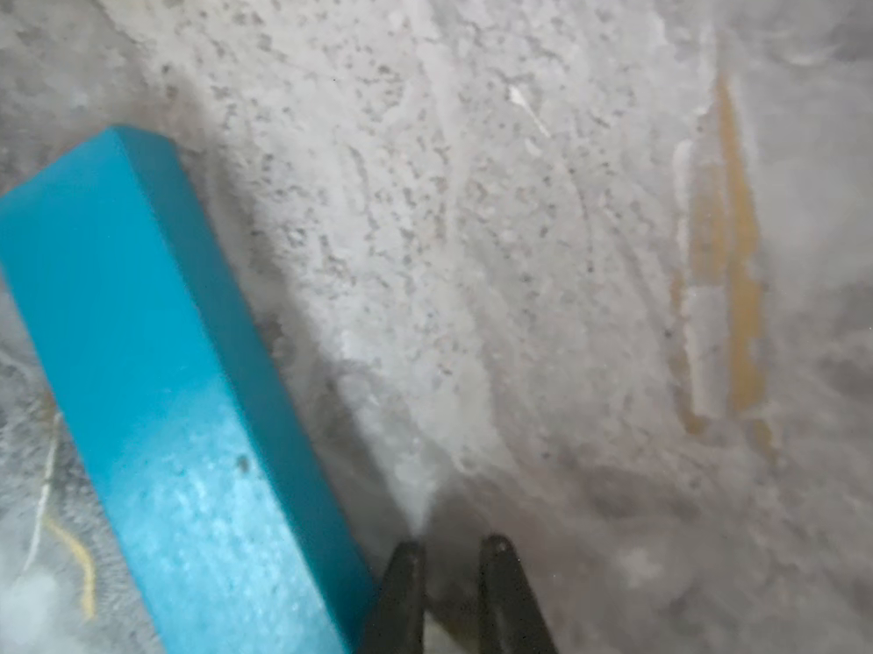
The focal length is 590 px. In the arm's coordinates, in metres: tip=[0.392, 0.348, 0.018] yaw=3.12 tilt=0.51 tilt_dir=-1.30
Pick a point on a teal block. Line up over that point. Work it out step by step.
Teal block: at (248, 570)
Going straight down, the gripper lands at: (465, 563)
Offset right in the image ≈ -0.031 m
Offset up in the image ≈ 0.004 m
Image right, in the arm's axes = (cos(yaw), sin(yaw)) = (cos(3.12), sin(3.12)) = (-1.000, 0.022)
Image up, in the arm's axes = (-sin(yaw), cos(yaw)) = (-0.022, -1.000)
Move = offset right × image right + offset up × image up = -0.031 × (-1.000, 0.022) + 0.004 × (-0.022, -1.000) = (0.031, -0.005) m
Goal = tip + move = (0.392, 0.348) + (0.031, -0.005) = (0.423, 0.343) m
Length of the move = √(0.031² + (-0.005)²) = 0.031 m
Lined up before the move (within 0.02 m)? 0.031 ≥ 0.02, so no
